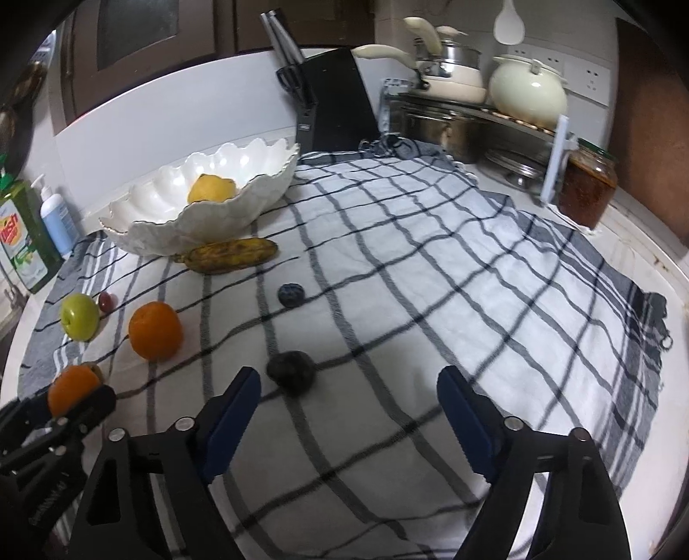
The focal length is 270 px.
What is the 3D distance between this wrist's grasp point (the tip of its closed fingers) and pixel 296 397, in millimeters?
45

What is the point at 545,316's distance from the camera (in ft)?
0.604

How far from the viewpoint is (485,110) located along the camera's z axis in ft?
1.156

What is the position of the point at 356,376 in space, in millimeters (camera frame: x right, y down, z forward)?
(5, 49, 159)

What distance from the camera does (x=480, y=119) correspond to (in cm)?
39.6

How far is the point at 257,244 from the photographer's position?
0.737 ft

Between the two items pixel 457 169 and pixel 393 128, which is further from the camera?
pixel 393 128

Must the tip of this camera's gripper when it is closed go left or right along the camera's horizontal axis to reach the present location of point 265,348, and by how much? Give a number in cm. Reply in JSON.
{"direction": "left", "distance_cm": 5.8}

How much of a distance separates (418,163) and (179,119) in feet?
1.531

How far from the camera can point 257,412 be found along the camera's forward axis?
0.142m

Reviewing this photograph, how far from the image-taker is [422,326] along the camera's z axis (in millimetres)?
184

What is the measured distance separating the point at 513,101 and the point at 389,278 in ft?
1.371

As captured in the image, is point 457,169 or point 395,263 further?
point 457,169

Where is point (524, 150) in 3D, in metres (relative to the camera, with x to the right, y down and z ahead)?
(0.400, -0.331, 0.437)

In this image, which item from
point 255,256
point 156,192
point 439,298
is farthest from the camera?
point 156,192

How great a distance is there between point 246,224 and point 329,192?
0.449 ft

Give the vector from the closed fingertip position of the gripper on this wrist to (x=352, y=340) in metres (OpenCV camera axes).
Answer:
(0.002, -0.007, 0.049)

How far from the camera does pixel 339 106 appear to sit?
0.393 m

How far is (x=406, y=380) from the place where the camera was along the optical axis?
156mm

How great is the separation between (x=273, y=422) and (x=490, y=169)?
0.585m

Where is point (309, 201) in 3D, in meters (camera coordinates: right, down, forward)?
(-0.050, -0.124, 0.328)

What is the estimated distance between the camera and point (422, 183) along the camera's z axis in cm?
36.9

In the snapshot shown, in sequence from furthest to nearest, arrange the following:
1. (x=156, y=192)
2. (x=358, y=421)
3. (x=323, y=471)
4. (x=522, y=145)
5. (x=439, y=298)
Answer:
(x=522, y=145) → (x=156, y=192) → (x=439, y=298) → (x=358, y=421) → (x=323, y=471)

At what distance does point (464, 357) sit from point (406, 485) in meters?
0.092

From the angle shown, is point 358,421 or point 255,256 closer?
point 358,421

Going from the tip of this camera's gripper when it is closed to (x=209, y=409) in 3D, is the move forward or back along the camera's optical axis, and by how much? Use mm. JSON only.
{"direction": "back", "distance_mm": 57}

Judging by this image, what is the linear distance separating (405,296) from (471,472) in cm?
13.8
